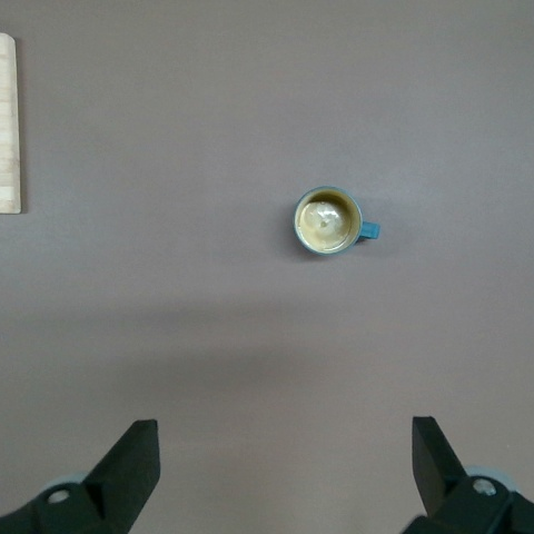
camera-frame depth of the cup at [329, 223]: 58 cm
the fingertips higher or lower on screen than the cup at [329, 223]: lower
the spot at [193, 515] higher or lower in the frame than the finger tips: lower
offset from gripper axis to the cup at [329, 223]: right by 4 cm / up by 7 cm
